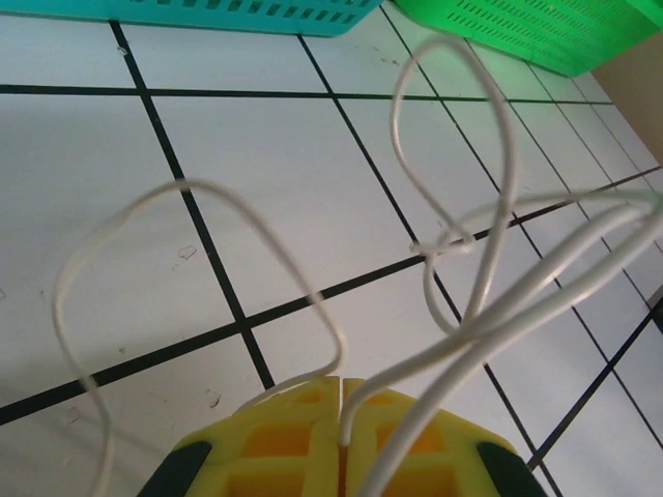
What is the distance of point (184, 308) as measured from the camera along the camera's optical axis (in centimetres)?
12.9

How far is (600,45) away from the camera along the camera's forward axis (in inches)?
15.79

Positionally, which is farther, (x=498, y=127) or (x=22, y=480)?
(x=498, y=127)

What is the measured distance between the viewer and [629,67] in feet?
1.841

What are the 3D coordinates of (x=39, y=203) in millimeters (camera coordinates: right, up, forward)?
(-87, 14, 121)

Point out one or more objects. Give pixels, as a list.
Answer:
- white cable [433,246]

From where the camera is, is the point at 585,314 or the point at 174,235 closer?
the point at 174,235

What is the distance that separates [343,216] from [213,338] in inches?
3.19

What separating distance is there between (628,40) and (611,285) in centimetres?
27.9

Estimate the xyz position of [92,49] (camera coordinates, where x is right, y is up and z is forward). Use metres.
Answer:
(-0.091, 0.077, 0.156)

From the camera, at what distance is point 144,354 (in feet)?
0.386

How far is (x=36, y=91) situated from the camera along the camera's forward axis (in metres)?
0.137

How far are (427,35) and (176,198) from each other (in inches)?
10.51

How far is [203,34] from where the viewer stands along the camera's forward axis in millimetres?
191

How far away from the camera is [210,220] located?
149mm

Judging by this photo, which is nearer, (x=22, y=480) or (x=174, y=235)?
(x=22, y=480)

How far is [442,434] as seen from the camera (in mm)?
65

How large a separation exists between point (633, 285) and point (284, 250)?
29.0cm
